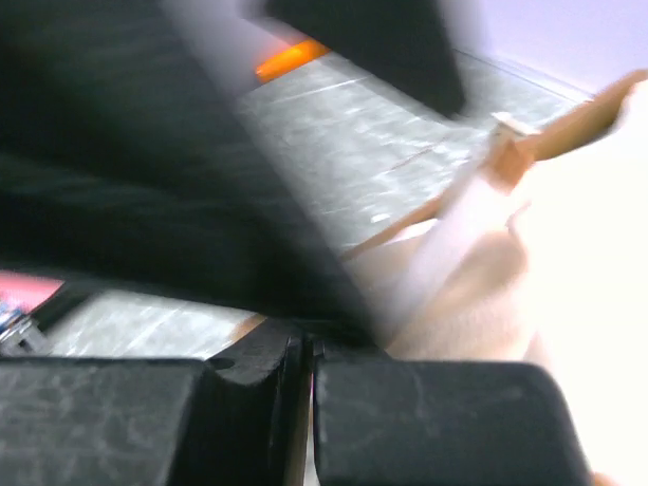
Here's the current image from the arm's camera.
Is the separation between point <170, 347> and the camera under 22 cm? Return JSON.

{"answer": false}

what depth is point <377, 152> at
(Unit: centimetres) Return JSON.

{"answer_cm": 48.2}

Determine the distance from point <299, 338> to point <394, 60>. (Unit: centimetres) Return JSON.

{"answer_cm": 8.5}

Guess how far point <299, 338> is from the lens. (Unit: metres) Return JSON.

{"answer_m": 0.091}

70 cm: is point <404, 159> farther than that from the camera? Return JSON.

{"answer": false}

